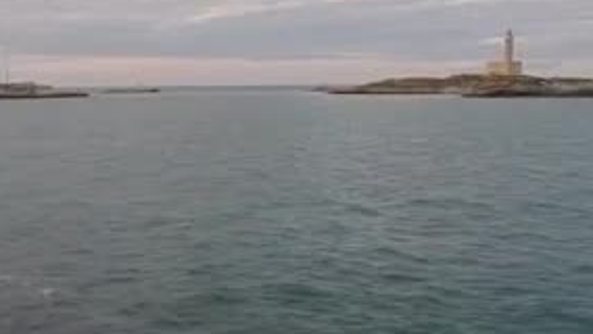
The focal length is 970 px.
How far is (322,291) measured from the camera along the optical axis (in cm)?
4100

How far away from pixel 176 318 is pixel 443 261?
1555 cm

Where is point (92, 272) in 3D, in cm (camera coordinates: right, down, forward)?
(-963, 497, 4483)

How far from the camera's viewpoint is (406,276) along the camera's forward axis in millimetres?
43539

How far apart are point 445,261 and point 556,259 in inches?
206

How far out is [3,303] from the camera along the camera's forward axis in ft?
126

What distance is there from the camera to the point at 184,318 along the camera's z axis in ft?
120

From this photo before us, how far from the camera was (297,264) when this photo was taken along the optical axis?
4664cm

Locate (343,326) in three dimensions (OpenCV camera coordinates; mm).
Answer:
(1713, 5860, 35407)

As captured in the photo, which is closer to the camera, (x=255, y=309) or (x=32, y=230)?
(x=255, y=309)

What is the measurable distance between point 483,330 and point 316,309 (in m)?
6.58

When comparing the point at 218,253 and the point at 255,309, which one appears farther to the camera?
the point at 218,253

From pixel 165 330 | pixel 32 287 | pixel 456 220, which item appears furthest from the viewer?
pixel 456 220

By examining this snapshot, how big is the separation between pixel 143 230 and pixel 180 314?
19907 mm

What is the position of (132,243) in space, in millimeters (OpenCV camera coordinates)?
(-8980, 4164, 52241)

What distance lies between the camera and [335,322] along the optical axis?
36.0m

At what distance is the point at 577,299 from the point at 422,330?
8057 mm

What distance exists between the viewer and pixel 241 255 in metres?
48.7

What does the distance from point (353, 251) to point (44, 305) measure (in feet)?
57.5

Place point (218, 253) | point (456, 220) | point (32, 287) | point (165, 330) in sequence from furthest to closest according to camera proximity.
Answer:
1. point (456, 220)
2. point (218, 253)
3. point (32, 287)
4. point (165, 330)

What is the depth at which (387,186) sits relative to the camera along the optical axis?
3120 inches

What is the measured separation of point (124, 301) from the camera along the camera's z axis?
3906 cm

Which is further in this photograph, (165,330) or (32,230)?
(32,230)
